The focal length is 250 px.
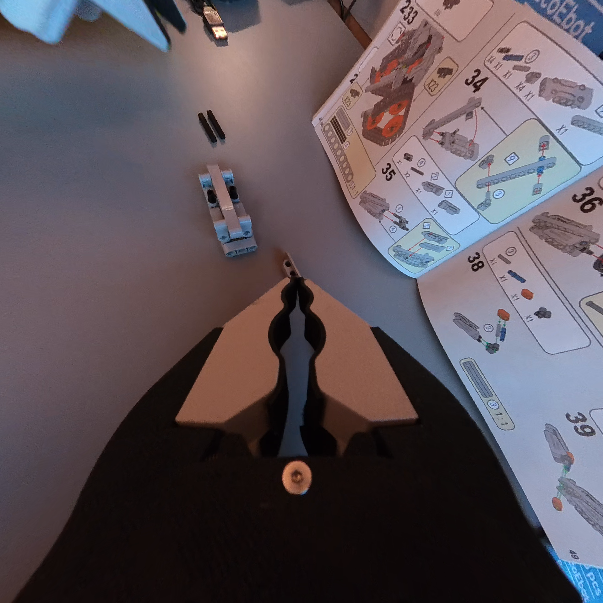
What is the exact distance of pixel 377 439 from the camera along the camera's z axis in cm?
6.1

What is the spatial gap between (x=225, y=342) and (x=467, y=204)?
0.154 m

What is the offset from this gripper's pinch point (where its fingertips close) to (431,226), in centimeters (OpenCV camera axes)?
(8.6, -3.6, 1.1)

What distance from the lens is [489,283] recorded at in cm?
15.4

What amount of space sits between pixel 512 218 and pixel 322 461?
168 mm

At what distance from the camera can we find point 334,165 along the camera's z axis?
0.729ft

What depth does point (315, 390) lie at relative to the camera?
0.072 meters

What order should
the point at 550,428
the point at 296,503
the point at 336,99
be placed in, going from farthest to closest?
the point at 336,99 > the point at 550,428 > the point at 296,503

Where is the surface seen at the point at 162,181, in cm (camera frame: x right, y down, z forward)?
(-10.5, -9.1, 19.2)

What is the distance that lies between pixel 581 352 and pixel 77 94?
1.266ft

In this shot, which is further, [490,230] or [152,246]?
[152,246]

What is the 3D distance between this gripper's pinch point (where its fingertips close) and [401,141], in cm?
11.8

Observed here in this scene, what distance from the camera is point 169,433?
6.2cm

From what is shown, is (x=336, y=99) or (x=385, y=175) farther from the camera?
(x=336, y=99)

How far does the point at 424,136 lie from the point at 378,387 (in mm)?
163

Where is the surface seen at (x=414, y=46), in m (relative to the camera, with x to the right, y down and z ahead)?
(0.076, -0.173, 0.172)

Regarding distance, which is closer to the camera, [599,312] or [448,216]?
[599,312]

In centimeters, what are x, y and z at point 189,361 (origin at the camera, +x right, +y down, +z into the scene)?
(-3.6, 1.9, 8.2)

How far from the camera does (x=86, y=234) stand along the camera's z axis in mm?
168

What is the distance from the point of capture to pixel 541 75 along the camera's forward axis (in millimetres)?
115

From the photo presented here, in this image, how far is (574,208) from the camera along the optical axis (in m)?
0.124

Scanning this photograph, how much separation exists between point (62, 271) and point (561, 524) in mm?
328

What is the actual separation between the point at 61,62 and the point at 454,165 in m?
0.326

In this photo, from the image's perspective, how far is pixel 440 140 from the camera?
0.492 feet

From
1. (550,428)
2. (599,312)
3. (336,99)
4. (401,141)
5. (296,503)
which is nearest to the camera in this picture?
(296,503)

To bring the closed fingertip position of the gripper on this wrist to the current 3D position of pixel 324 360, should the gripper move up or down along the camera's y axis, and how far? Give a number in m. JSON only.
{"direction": "down", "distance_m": 0.032}

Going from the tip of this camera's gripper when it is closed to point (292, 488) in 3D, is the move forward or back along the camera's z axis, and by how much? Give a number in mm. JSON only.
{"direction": "back", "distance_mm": 101}
